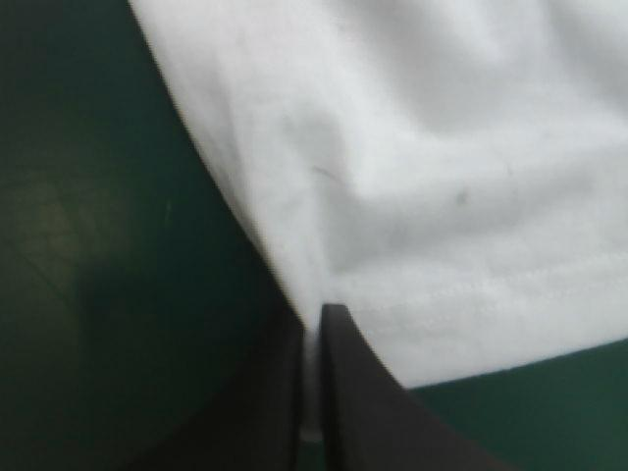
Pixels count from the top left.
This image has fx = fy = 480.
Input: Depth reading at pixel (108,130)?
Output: About 10.6 cm.
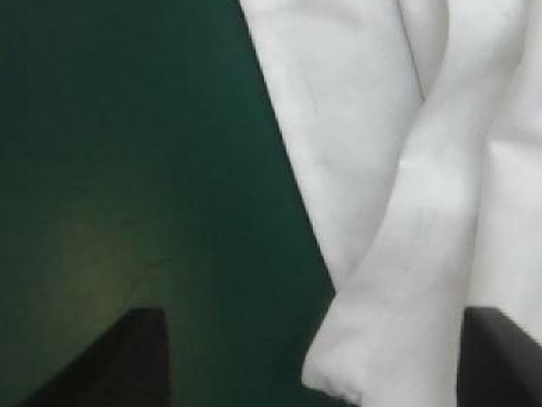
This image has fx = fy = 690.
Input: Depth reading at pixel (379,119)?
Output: About 23.3 cm.
